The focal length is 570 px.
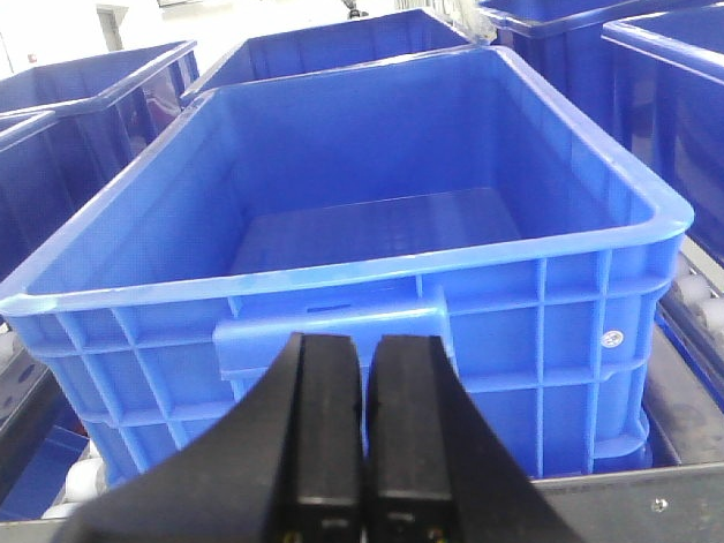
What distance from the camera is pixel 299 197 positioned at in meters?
0.660

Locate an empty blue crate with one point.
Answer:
(371, 226)

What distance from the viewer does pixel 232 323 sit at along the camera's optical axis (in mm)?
252

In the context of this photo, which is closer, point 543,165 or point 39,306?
point 39,306

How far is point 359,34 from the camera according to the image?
0.891m

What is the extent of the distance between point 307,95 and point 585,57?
296 millimetres

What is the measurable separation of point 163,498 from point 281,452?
17 mm

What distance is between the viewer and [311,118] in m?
0.621

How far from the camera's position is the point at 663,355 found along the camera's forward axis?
1.231 feet

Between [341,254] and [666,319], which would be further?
[341,254]

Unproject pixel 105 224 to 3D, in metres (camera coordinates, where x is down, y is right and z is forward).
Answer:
(-0.029, -0.157, 0.346)

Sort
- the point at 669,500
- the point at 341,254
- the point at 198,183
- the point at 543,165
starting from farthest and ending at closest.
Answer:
the point at 341,254 > the point at 198,183 > the point at 543,165 > the point at 669,500

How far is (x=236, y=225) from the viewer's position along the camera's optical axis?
0.609 metres

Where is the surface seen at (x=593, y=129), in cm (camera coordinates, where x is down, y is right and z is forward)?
(-8.6, 14.0, 34.8)

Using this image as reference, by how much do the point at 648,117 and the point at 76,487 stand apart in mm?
547

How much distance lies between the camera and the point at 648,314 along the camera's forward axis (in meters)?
0.264

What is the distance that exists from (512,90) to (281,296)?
35.1cm

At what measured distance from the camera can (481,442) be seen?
0.281ft
